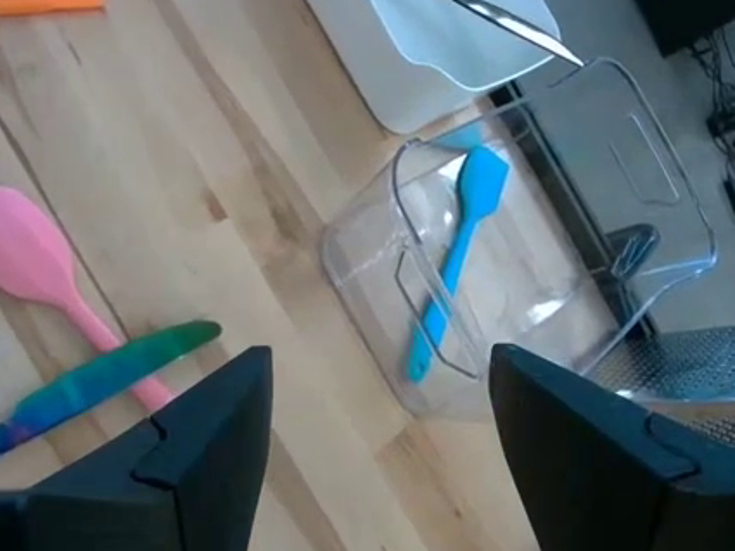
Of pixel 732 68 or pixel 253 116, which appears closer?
pixel 253 116

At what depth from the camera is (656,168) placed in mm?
430

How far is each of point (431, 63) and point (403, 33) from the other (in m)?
0.03

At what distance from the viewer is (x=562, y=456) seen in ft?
0.27

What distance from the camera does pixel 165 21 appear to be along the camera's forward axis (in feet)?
1.15

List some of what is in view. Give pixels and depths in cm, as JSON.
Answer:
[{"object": "green-handled knife", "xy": [70, 394], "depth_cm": 26.3}, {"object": "blue spatula", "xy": [457, 256], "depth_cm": 41.6}, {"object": "pink spatula", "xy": [18, 256], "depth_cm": 27.1}]

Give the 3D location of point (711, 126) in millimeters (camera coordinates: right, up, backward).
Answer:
(1513, 656, -2543)

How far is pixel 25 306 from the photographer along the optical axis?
0.27 meters

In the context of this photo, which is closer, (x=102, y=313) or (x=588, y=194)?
(x=102, y=313)

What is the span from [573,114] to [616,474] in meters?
0.43

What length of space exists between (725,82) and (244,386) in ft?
10.50

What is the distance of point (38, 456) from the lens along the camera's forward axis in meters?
0.26

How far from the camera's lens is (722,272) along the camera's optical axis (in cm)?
225.4

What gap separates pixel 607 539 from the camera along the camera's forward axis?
2.90 inches

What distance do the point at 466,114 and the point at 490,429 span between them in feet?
0.82

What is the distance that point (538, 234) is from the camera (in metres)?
0.48

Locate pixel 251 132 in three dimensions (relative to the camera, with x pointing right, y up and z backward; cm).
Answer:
(-7.6, 9.3, -36.3)

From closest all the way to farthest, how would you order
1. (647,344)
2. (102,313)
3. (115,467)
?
(115,467), (102,313), (647,344)
